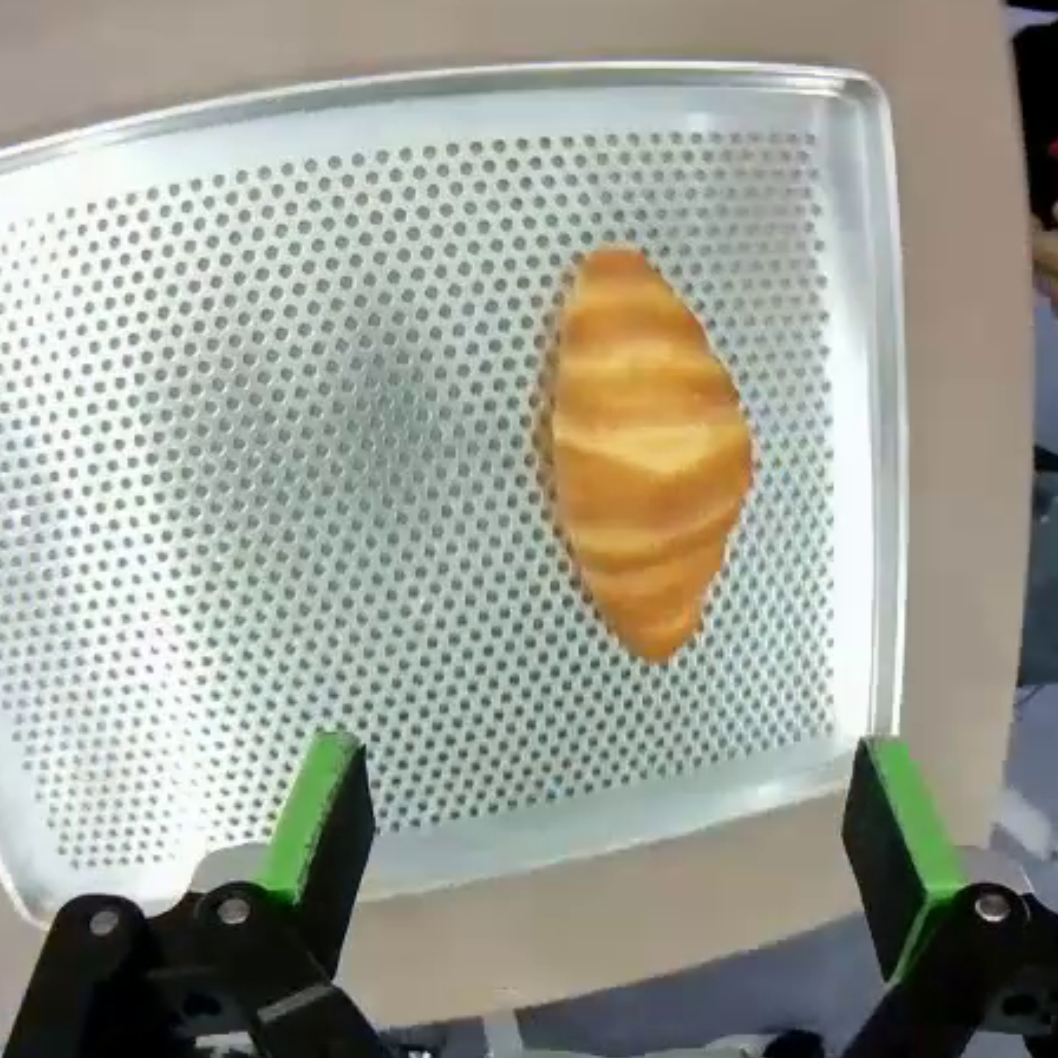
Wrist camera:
the golden croissant physical width ... 7.1 cm
the golden croissant length estimate ... 14.3 cm
d(the golden croissant located at (648, 452), the perforated metal tray located at (209, 402)) ... 15.2 cm
